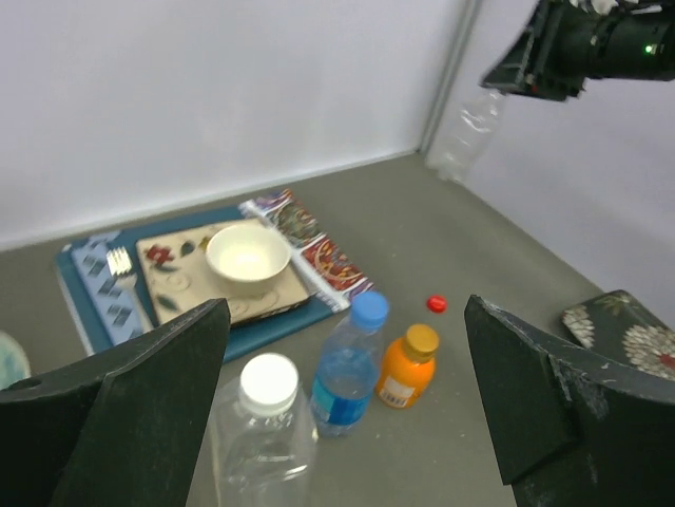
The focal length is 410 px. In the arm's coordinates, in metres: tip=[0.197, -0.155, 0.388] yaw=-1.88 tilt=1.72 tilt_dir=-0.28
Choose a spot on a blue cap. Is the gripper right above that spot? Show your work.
Blue cap: pixel (369, 305)
Spot straight below the gripper: below the image
Offset right in the image ≈ 0.044 m
Offset up in the image ≈ 0.141 m
Image right, in the arm's axes = (cos(yaw), sin(yaw)) = (cos(-1.88), sin(-1.88)) = (-0.304, -0.953)
Image up, in the arm's axes = (-sin(yaw), cos(yaw)) = (0.953, -0.304)
Move = offset right * image right + offset up * image up = 0.044 * (-0.304, -0.953) + 0.141 * (0.953, -0.304) = (0.121, -0.085) m
New position = tip + move = (0.197, -0.155) + (0.121, -0.085) = (0.318, -0.240) m
Distance to move = sqrt(0.121^2 + (-0.085)^2) = 0.148 m
Lined up (within 0.02 m)? 0.148 >= 0.02, so no
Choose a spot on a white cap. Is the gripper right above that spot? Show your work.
White cap: pixel (268, 380)
Spot straight below the gripper: below the image
Offset right in the image ≈ -0.031 m
Offset up in the image ≈ 0.054 m
Image right, in the arm's axes = (cos(yaw), sin(yaw)) = (cos(-1.88), sin(-1.88)) = (-0.304, -0.953)
Image up, in the arm's axes = (-sin(yaw), cos(yaw)) = (0.953, -0.304)
Move = offset right * image right + offset up * image up = -0.031 * (-0.304, -0.953) + 0.054 * (0.953, -0.304) = (0.061, 0.013) m
New position = tip + move = (0.197, -0.155) + (0.061, 0.013) = (0.258, -0.142) m
Distance to move = sqrt(0.061^2 + 0.013^2) = 0.062 m
Lined up (within 0.02 m)? 0.062 >= 0.02, so no
